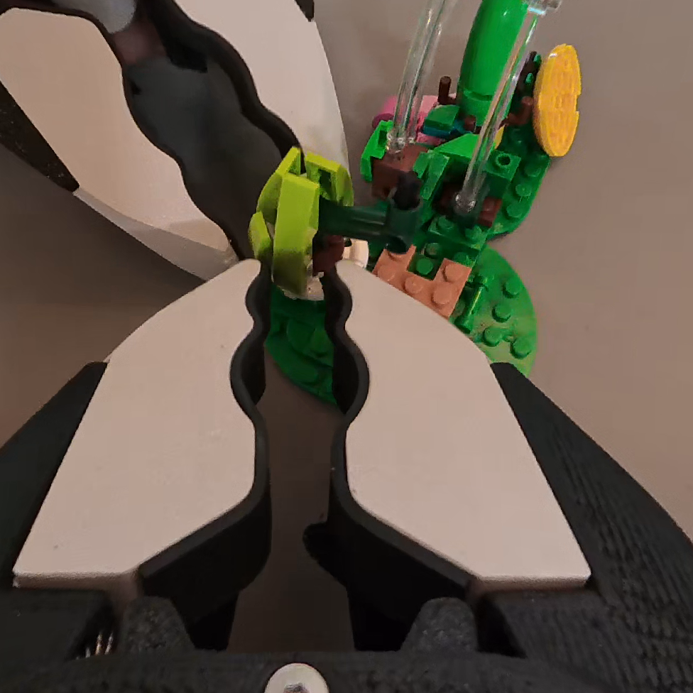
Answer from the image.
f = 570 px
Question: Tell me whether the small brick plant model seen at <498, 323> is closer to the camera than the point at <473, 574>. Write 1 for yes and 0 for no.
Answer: 0

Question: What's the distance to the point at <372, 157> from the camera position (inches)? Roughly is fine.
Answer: 6 inches.

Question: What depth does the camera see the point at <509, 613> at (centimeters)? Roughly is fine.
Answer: 6 centimeters.

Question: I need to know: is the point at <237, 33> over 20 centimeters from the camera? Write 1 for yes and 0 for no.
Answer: 0

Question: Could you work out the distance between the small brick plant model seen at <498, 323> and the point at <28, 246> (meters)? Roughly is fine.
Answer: 0.15 meters.

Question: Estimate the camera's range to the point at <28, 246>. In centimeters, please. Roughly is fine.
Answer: 18 centimeters.

